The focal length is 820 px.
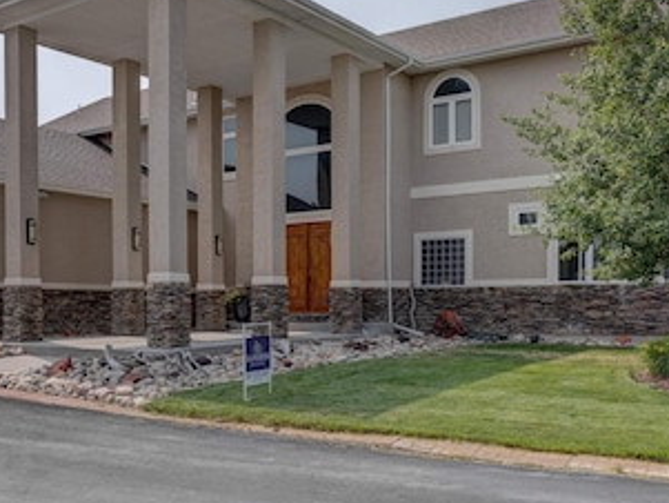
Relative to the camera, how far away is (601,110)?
1240 centimetres

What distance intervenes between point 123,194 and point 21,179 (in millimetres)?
2298

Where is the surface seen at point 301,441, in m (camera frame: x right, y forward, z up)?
(-0.34, 8.11, -1.92)

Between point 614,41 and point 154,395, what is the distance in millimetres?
8523

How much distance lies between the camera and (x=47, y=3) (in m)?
15.1

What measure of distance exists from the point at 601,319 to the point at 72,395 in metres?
12.4

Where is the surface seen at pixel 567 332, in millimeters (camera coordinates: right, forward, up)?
(5132, 19035, -1869)

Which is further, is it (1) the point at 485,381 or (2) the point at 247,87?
(2) the point at 247,87

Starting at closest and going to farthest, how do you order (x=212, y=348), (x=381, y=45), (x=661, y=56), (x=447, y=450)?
1. (x=447, y=450)
2. (x=661, y=56)
3. (x=212, y=348)
4. (x=381, y=45)

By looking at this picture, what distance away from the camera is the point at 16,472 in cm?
640

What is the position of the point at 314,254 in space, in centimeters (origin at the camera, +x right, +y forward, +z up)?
(-58, 2179, -12)

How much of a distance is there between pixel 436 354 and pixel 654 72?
19.9ft

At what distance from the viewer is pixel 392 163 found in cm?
2042

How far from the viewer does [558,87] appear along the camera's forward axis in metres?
19.3

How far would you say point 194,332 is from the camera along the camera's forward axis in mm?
19032

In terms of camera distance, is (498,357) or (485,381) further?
(498,357)

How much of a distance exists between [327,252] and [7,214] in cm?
860

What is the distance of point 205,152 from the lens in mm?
20228

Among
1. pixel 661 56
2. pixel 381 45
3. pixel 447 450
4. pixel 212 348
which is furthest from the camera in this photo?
pixel 381 45

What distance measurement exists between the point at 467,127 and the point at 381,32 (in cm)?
489

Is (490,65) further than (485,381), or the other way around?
(490,65)

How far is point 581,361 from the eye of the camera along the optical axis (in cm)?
1443

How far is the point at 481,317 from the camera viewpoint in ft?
65.5
